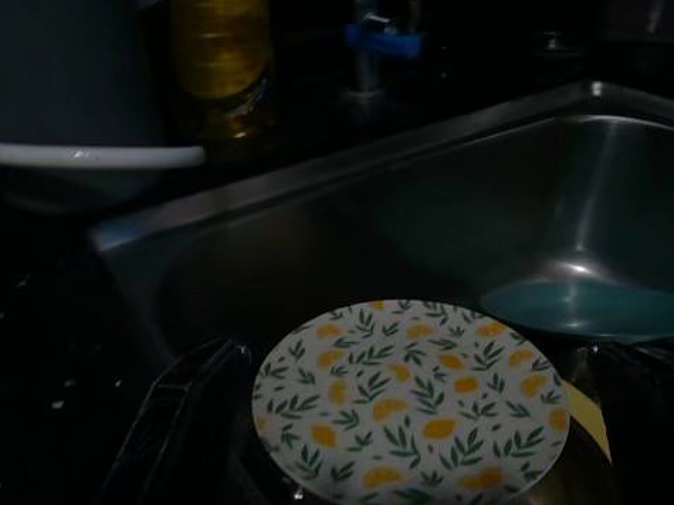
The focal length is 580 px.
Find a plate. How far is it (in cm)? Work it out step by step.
Location: (396, 409)
Edge pixels: (253, 414), (566, 400)
Apparent size = √((566 − 253)² + (414 − 400)²) = 313 px
Real size ≈ 18.8 cm
Distance from the camera = focal length × real size ÷ apparent size = 580 × 18.8 ÷ 313 = 34.8 cm
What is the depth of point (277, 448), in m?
0.312
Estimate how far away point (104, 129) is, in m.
0.342
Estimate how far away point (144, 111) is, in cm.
36.4
